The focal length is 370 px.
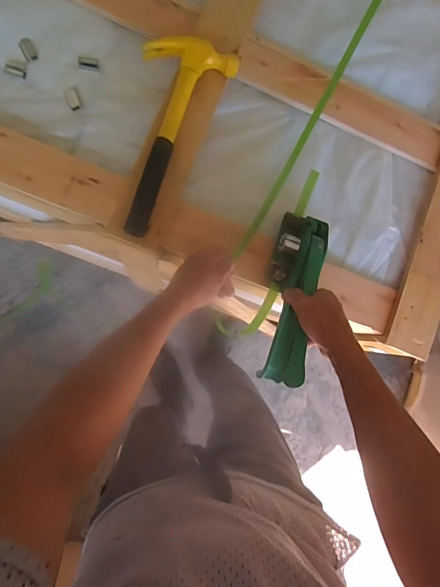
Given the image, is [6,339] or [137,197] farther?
[6,339]

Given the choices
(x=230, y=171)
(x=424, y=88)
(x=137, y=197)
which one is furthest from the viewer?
(x=424, y=88)

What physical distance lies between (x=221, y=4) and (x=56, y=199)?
0.423 meters

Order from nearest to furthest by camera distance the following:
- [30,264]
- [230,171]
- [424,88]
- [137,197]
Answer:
[137,197], [230,171], [424,88], [30,264]

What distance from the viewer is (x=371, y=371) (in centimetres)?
43.4

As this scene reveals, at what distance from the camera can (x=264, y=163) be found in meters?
0.631

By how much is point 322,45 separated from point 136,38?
1.072ft

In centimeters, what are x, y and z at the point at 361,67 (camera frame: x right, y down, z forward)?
(25.0, -40.0, 65.7)

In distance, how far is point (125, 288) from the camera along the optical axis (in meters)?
1.311

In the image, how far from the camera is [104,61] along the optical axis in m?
0.607

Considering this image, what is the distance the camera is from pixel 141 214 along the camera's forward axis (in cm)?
54.0

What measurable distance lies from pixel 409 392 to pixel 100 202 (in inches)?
57.38

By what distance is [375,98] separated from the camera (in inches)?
26.15

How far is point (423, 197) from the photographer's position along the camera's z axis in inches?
26.85

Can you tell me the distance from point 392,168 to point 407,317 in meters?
0.267

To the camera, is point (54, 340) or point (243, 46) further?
point (54, 340)

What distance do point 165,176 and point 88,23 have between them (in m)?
0.299

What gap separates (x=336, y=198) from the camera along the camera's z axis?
25.14 inches

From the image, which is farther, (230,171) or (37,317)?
(37,317)

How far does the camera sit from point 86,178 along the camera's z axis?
56.5cm

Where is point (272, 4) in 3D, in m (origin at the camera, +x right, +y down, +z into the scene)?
(0.092, -0.505, 0.647)

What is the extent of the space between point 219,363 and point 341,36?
82.2 cm

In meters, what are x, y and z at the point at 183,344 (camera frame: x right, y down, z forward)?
(-0.134, 0.187, 1.369)
